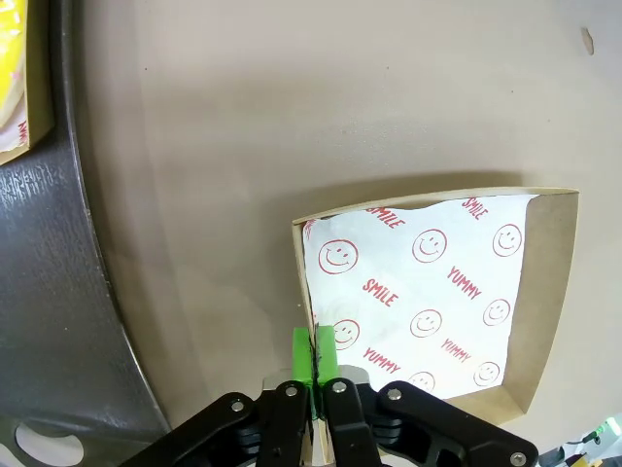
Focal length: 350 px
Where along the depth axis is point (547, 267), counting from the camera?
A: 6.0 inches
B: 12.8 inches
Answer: A
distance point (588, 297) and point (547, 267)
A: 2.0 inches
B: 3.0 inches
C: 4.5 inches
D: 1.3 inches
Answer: B
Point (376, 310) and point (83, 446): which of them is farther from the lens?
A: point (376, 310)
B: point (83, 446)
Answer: B
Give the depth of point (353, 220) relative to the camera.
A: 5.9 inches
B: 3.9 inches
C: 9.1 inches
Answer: A
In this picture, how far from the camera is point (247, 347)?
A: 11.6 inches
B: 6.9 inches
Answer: B
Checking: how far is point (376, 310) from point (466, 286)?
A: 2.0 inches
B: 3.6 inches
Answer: A
